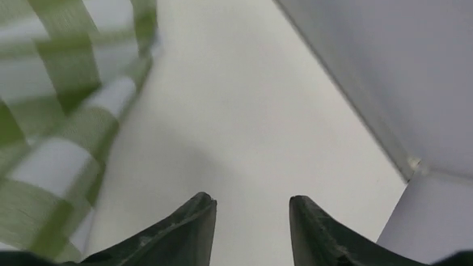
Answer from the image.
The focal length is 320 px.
Is my end effector aligned on the cloth at pixel (78, 25) inside 2 inches? True or false?
false

How far past the fingertips, in the pointing direction, is the cloth at pixel (78, 25)?
3.7 inches

